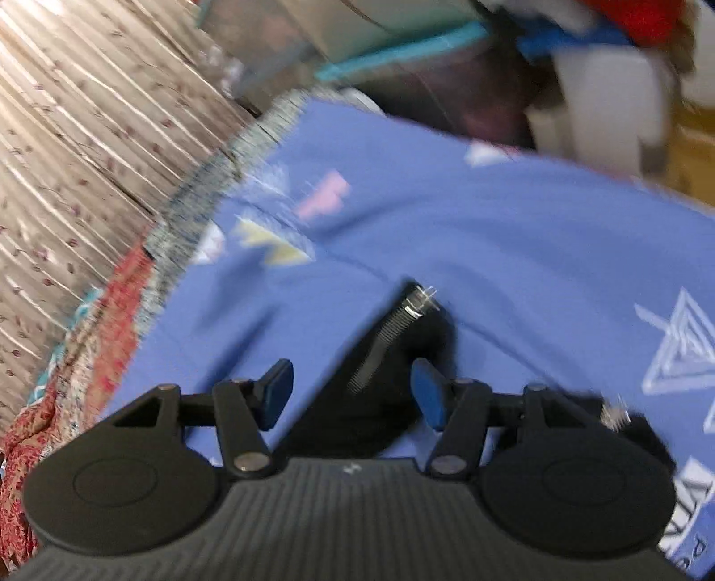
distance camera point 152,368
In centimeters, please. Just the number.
48
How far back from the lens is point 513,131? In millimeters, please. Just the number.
385
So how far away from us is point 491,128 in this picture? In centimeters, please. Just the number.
40
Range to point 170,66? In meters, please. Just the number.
0.86
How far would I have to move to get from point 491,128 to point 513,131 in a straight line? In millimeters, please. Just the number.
31
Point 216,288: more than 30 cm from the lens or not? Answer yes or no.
Yes.
